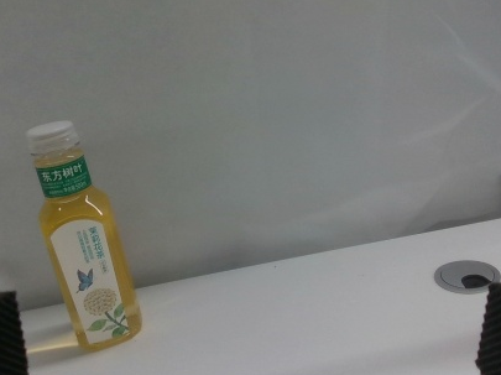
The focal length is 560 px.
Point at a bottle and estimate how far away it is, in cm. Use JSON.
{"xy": [77, 215], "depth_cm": 48.4}
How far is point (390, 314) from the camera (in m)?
0.50
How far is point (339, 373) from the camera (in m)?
0.44
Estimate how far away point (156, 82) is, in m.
0.57
